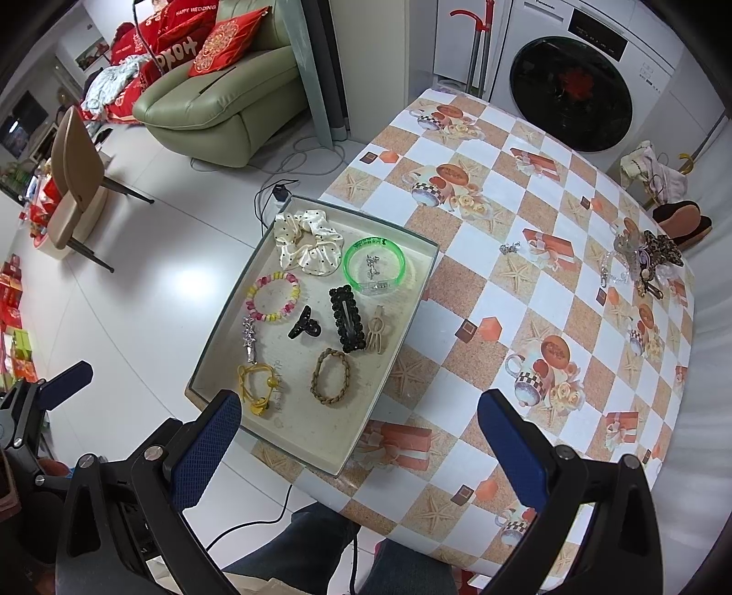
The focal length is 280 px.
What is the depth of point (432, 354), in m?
0.323
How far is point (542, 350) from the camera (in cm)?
30.9
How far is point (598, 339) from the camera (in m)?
0.301
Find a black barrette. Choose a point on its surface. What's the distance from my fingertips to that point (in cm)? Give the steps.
Where the fingertips would meet: at (361, 390), depth ≈ 12.9 cm
Black barrette: at (347, 315), depth ≈ 33.0 cm
Forward = object depth − fingertip depth = 33.0 − 12.9 = 20.1 cm
Right of the fingertips ≈ -1.5 cm
Down from the fingertips ≈ -3.4 cm
Total distance = √(forward² + right² + down²) = √(20.1² + (-1.5)² + (-3.4)²) = 20.4 cm
